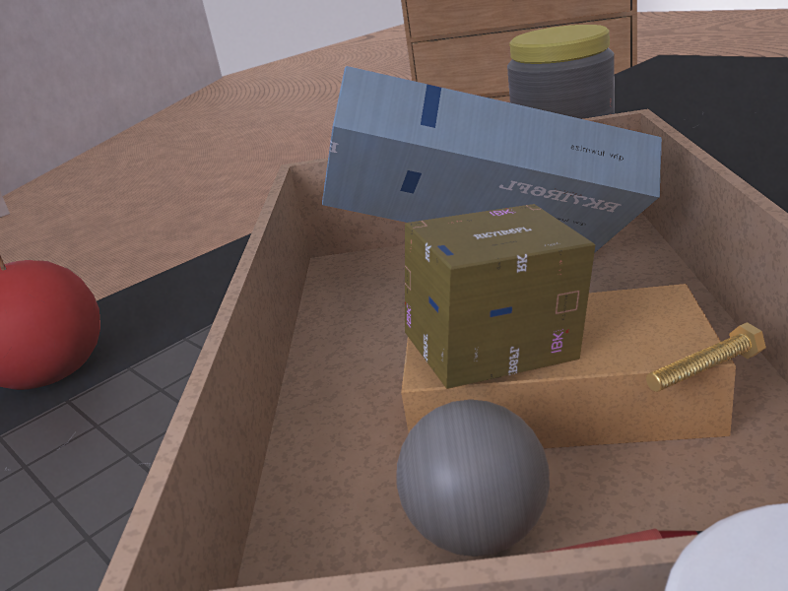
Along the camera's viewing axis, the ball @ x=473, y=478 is 24.4 centimeters out.
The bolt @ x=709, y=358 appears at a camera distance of 28.5 centimeters.
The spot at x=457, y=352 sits 28.4 centimeters from the camera.
